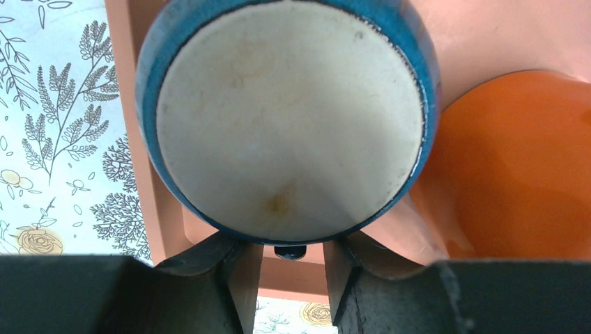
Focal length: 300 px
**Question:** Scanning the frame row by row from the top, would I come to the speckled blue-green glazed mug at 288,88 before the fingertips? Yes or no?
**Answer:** yes

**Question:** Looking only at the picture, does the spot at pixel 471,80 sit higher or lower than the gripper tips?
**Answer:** higher

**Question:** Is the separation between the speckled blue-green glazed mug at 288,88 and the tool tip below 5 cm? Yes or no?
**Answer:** no

